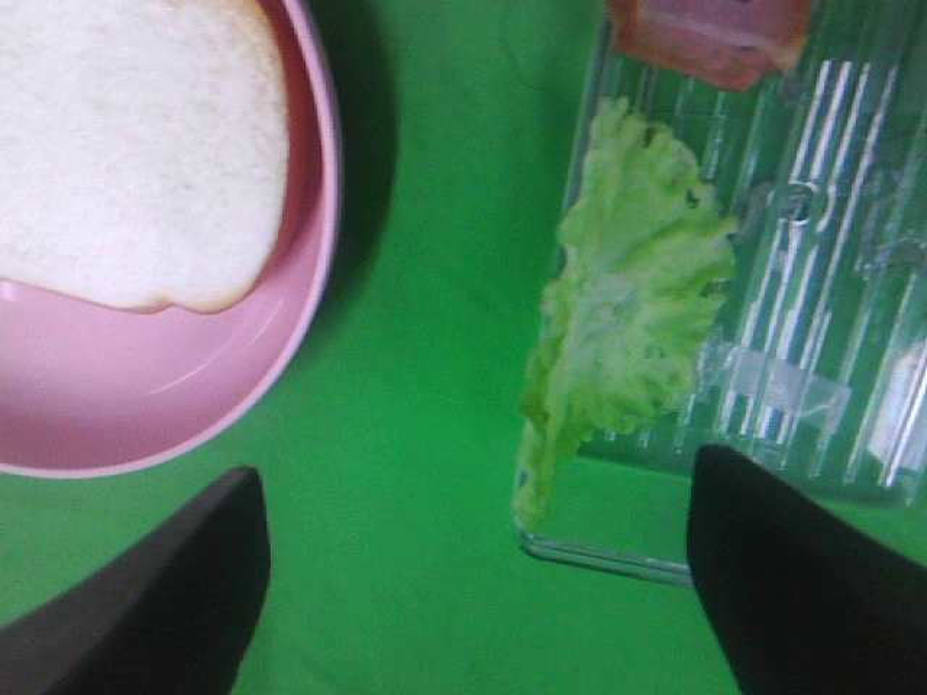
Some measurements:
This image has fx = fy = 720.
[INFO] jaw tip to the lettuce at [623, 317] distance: 11.7 centimeters
